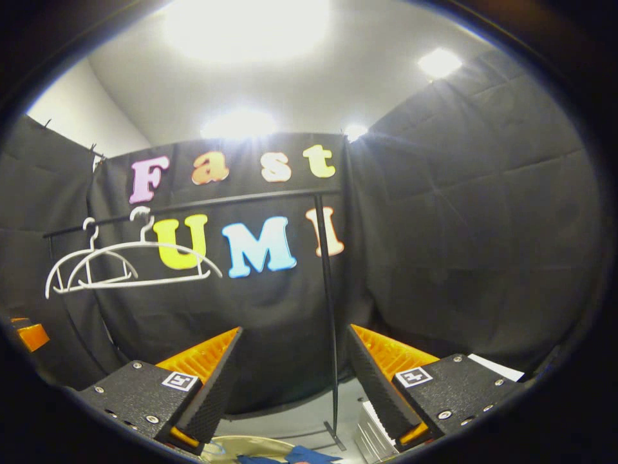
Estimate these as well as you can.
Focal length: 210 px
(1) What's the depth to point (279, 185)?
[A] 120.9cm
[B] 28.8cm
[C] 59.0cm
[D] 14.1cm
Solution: A
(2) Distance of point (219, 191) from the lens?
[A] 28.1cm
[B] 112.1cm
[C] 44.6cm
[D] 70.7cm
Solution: B
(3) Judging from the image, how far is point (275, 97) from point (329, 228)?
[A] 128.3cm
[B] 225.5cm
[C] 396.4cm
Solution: B
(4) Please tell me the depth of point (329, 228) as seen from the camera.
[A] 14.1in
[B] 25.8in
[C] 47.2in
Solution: C
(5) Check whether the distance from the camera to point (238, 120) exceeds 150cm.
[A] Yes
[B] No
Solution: A
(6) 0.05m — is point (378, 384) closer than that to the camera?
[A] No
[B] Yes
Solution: A
